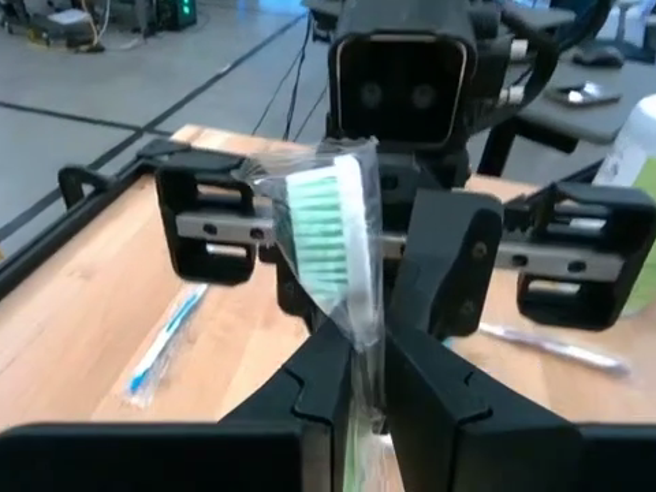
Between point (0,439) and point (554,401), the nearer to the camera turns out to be point (0,439).
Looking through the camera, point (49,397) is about 0.353m away.
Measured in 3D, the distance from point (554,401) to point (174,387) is 0.334m.
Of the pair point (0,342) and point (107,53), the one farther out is point (107,53).
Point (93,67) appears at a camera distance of 3.370m.
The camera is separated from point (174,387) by 0.372m.
